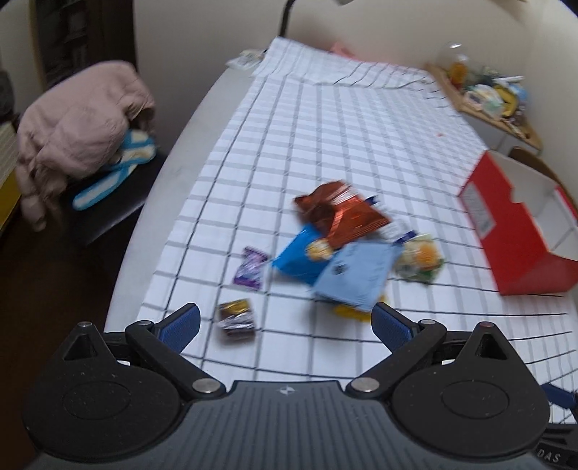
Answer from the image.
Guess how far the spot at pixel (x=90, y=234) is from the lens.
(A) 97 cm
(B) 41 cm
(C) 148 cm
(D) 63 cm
(D) 63 cm

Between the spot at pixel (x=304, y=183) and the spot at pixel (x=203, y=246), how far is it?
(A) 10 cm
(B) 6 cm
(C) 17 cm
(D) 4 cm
(C) 17 cm

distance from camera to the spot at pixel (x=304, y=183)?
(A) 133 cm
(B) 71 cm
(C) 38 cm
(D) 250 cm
(C) 38 cm

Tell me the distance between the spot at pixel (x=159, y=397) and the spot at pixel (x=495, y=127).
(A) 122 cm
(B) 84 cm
(A) 122 cm

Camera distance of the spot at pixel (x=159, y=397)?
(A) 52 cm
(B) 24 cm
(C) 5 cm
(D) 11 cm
(C) 5 cm

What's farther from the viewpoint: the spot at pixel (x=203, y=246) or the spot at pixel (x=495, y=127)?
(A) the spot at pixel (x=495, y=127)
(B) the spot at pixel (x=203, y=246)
(A) the spot at pixel (x=495, y=127)

